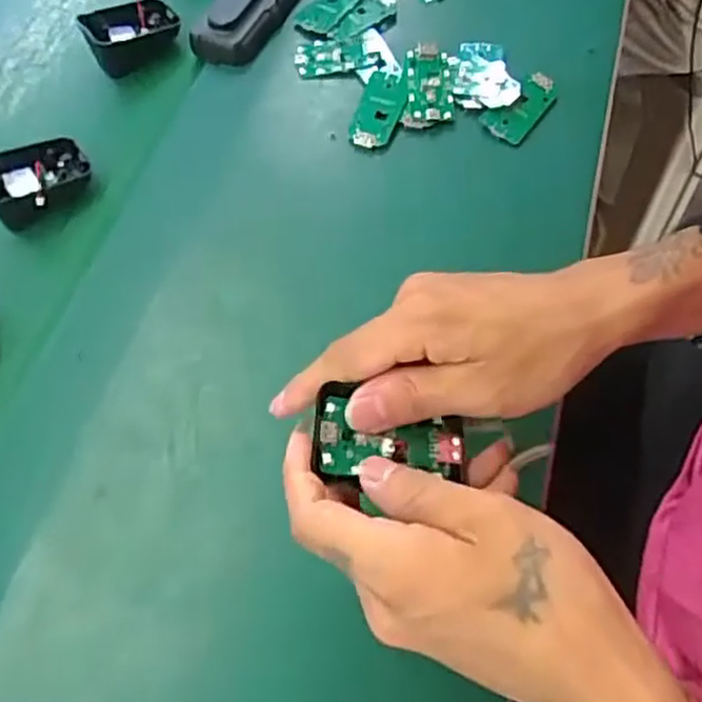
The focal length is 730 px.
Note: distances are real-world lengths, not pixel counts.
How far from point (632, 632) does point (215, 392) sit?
24.9 centimetres

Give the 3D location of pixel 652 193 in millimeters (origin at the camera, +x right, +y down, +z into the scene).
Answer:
(390, -206, 910)

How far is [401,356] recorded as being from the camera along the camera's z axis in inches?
12.52

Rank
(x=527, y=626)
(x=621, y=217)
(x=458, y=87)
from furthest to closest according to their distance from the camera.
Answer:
1. (x=621, y=217)
2. (x=458, y=87)
3. (x=527, y=626)

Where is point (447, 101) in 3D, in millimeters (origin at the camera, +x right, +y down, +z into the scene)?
(69, -178, 492)

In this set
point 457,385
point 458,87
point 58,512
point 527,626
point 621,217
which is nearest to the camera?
point 527,626

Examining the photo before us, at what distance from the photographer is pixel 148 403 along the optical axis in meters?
0.426

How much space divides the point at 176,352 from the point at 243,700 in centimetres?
17.9

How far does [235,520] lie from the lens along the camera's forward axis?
0.410 metres

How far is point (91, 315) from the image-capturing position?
46.9 centimetres

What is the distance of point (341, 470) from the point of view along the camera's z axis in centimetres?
31.8

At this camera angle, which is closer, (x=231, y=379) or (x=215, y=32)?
(x=231, y=379)

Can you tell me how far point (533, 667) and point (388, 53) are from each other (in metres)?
0.403

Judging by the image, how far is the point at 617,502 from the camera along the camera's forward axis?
59.2cm

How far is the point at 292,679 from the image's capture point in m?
0.393

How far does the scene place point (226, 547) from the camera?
0.405 metres

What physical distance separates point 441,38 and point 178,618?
1.354 feet

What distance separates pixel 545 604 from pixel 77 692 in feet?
0.784

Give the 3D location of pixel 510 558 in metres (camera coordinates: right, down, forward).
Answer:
(0.057, 0.070, 0.274)

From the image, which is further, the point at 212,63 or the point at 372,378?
the point at 212,63

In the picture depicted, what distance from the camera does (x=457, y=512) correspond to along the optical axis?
29.0 cm

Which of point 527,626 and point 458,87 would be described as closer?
point 527,626
